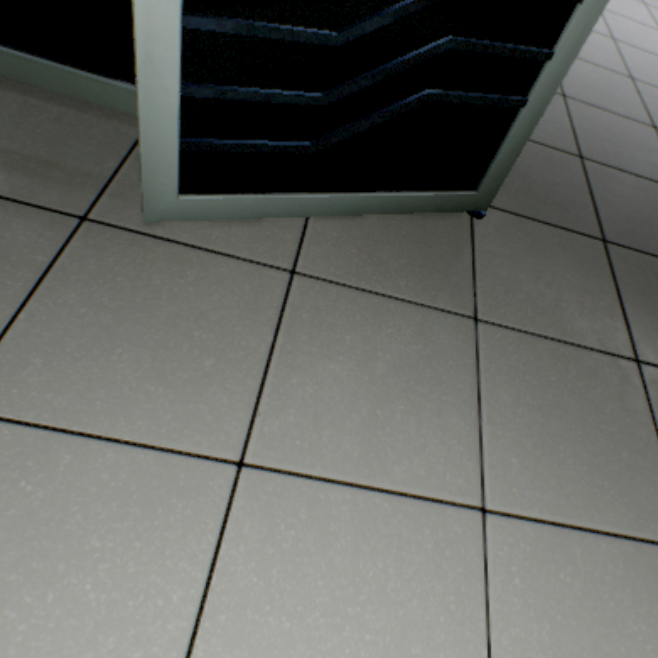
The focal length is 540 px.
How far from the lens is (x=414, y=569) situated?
104cm

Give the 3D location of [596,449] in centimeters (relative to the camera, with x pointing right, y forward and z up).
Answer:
(65, 126, -29)

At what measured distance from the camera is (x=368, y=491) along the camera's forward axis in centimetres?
111

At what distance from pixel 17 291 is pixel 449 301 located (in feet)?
3.25

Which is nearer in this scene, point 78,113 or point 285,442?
point 285,442

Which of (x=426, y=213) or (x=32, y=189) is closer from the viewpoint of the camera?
(x=32, y=189)

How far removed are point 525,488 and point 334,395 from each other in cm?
46

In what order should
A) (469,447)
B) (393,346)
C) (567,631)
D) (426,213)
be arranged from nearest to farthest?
(567,631) → (469,447) → (393,346) → (426,213)

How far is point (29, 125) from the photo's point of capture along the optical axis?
1.48 meters

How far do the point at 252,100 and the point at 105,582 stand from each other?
36.2 inches

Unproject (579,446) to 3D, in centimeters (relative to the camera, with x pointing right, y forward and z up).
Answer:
(61, 126, -28)

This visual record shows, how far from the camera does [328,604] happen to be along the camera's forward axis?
0.98m

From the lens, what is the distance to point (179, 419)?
44.0 inches

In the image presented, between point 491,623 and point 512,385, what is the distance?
524mm

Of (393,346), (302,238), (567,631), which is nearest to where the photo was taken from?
(567,631)

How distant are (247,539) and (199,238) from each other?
2.35 ft

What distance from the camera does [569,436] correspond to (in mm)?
1270

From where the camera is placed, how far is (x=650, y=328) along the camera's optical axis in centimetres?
155

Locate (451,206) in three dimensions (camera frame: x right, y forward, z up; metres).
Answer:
(0.39, 1.61, 0.38)

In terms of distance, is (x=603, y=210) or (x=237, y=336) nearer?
(x=237, y=336)

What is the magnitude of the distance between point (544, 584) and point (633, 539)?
0.86ft

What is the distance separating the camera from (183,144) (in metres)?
1.19

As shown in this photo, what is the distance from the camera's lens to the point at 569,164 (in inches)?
78.3
